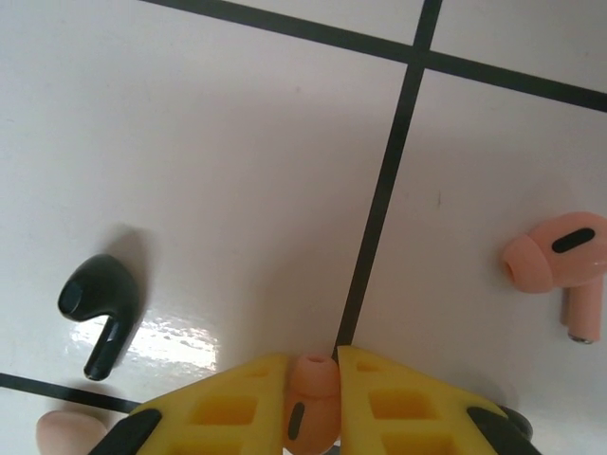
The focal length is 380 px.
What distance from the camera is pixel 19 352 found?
0.095 meters

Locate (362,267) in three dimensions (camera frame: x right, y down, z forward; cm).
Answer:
(1.4, 0.9, 9.0)

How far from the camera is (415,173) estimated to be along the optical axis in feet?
0.284

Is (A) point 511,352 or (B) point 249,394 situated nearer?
(B) point 249,394

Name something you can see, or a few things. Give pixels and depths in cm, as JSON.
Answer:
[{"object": "black earbud", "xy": [100, 307], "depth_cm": 8.3}, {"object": "pink earbud", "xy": [312, 403], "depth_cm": 8.7}]

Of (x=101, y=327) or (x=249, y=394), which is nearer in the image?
(x=249, y=394)

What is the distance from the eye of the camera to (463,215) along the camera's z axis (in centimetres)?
8.8

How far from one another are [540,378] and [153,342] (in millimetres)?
99

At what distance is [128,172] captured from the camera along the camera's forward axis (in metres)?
0.087

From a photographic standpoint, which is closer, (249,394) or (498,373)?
(249,394)

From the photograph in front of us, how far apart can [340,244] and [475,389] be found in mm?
52

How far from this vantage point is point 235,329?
0.093m

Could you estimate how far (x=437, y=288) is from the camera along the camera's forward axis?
3.58 inches

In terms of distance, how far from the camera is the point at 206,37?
82 millimetres

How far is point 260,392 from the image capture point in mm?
69

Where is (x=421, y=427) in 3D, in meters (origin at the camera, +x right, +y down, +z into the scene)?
(0.018, 0.030, 0.058)

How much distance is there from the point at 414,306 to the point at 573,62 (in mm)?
65

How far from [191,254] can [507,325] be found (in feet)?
0.262
